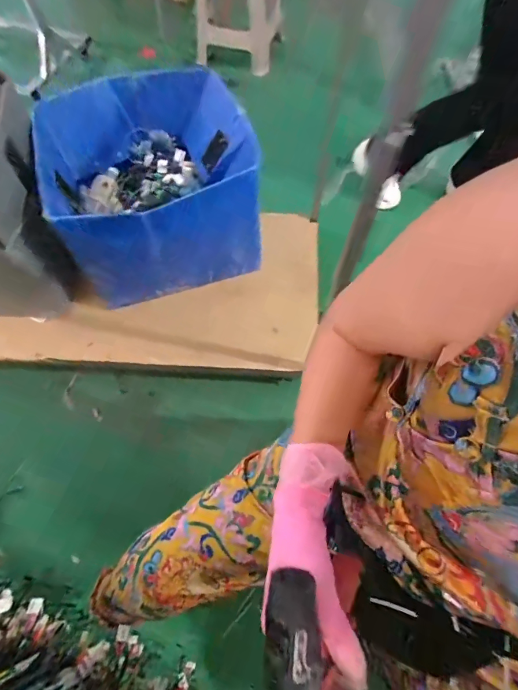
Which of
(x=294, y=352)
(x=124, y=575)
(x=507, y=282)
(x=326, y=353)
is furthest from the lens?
(x=294, y=352)

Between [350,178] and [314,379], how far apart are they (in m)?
1.433

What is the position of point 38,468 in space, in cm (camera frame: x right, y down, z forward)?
(-61.3, 34.3, 103.0)

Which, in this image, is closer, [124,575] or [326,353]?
[326,353]

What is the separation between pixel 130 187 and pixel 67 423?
729 mm

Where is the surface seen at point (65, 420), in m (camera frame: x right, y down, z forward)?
(-0.574, 0.225, 1.096)

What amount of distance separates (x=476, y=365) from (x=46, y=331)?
1.122m

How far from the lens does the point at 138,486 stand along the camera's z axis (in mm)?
1089

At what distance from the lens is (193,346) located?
3.565 feet

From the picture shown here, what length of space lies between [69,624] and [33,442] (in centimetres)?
51.2

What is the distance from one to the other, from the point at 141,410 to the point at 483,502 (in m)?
1.056

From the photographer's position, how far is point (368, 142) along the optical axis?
129.3 centimetres

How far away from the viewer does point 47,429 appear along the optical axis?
1.084 meters

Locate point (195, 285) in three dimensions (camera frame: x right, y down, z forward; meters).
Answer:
(-0.198, -0.184, 1.150)

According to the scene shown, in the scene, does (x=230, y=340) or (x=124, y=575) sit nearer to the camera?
(x=124, y=575)

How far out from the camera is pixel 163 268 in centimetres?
105.1

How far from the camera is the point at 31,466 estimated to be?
1.026 metres

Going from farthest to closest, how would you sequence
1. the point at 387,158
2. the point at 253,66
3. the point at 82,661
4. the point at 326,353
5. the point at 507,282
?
the point at 253,66 > the point at 387,158 > the point at 82,661 > the point at 326,353 > the point at 507,282

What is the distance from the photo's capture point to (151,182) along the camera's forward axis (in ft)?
3.601

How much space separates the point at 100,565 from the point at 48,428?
40.5 centimetres

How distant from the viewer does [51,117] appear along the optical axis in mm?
979

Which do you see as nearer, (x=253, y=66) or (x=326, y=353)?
(x=326, y=353)

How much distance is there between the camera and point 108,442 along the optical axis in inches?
43.65
